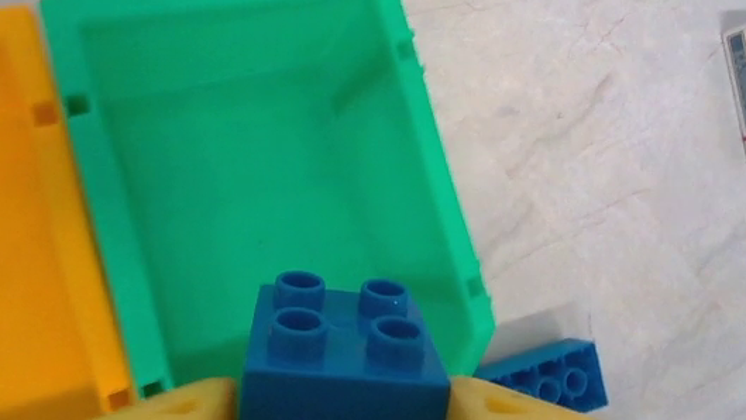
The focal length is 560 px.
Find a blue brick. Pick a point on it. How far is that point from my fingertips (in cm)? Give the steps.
Where the fingertips would meet: pixel (340, 408), depth: about 9.3 cm
Blue brick: pixel (346, 386), depth: about 8.1 cm
Forward = object depth - fingertip depth = 8.1 - 9.3 = -1.2 cm
Right of the fingertips: about 0.1 cm
Down from the fingertips: about -0.8 cm
Straight-line distance = sqrt(forward^2 + right^2 + down^2) = sqrt((-1.2)^2 + 0.1^2 + (-0.8)^2) = 1.4 cm
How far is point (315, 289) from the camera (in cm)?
10.2
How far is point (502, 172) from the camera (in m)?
0.296
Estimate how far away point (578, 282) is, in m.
0.303
